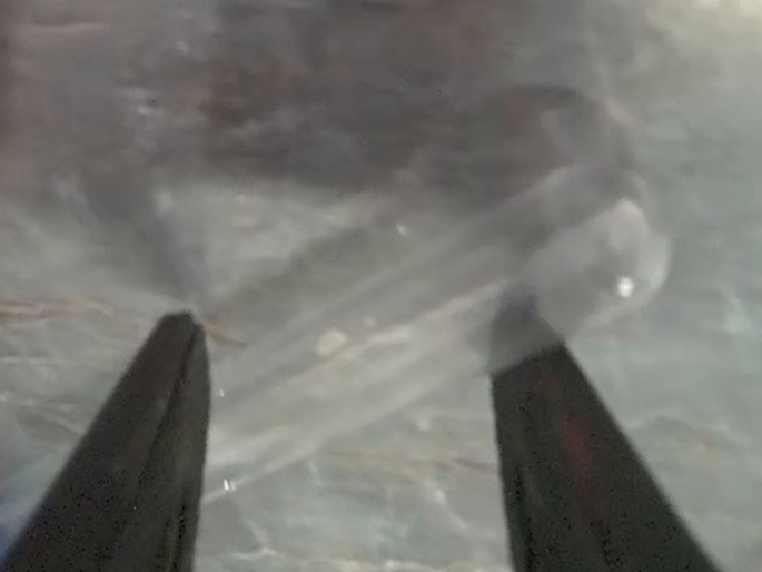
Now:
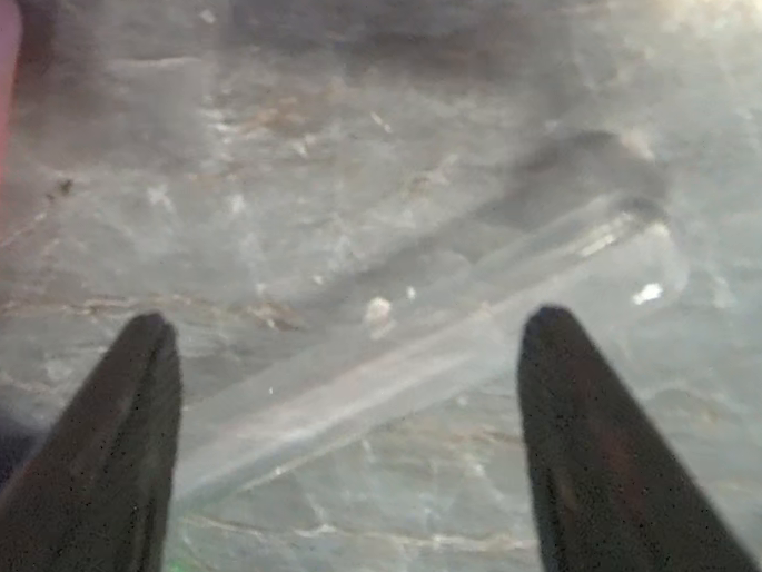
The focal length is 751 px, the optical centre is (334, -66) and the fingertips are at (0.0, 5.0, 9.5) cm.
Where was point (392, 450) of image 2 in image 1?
[342, 474]
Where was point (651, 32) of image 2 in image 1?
[683, 7]
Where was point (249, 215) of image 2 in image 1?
[179, 214]
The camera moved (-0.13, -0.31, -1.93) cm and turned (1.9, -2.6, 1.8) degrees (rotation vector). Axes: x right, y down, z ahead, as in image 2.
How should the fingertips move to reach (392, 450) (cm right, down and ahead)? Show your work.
Same point in image 1: (342, 474)
Lens distortion: small
Corrected for the turn = (342, 474) rotated by (-1.9, 2.6, -1.8) degrees = (395, 513)
Parallax in y = 513 - 450 = 63 px
Pixels from centre = 513 - (-66) = 579 px
Depth = (focal length * move down - pixels from centre * move ahead) / parallax = (751 * (-0.31) - 579 * (-1.93)) / 63 = (-232.81 - (-1117.47)) / 63 = 884.66 / 63 = 14.0 cm
Right of the camera ~ 1.1 cm
Down from the camera ~ 9.0 cm
From the fingertips = (right, down, depth) - fingertips = (1.1, 9.0, 14.0) - (0.0, 5.0, 9.5) = (1.1, 4.0, 4.5) cm
Between the fingers? no
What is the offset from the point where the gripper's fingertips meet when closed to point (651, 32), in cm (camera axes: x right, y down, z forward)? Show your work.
Same point in image 1: (683, 7)
Lens distortion: small
Corrected for the turn = (683, 7) rotated by (-1.9, 2.6, -1.8) degrees = (729, 22)
Parallax in x = 729 - 651 = 78 px
Pixels from centre = 729 - 334 = 395 px
Depth = (focal length * move right - pixels from centre * move ahead) / parallax = (751 * (-0.13) - 395 * (-1.93)) / 78 = (-97.63 - (-762.35)) / 78 = 664.72 / 78 = 8.5 cm
Right of the camera = (x - centre x) * depth / focal length = (651 - 334) * 8.5 / 751 = 3.6 cm
Down from the camera = (y - centre y) * depth / focal length = (32 - (-66)) * 8.5 / 751 = 1.1 cm
From the fingertips = (right, down, depth) - fingertips = (3.6, 1.1, 8.5) - (0.0, 5.0, 9.5) = (3.6, -3.9, -1.0) cm
Between the fingers? no
